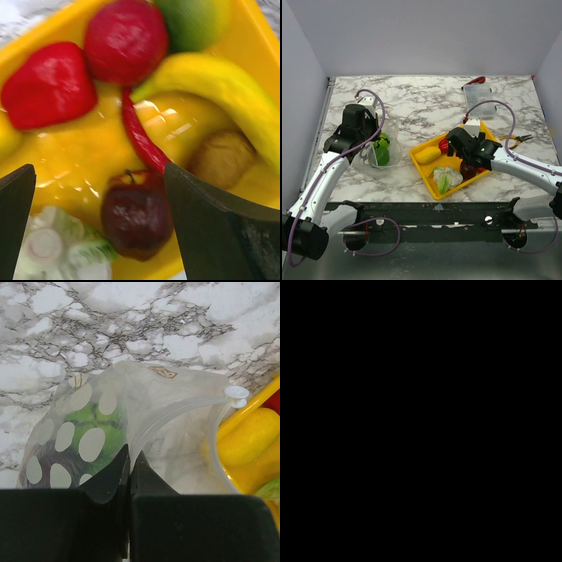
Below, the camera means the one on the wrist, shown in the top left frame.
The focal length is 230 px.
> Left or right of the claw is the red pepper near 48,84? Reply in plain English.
I'm going with left.
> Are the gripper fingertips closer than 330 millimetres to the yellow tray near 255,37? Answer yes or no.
yes
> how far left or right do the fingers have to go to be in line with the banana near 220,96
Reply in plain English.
99 millimetres right.
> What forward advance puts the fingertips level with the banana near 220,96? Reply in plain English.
68 millimetres or so.
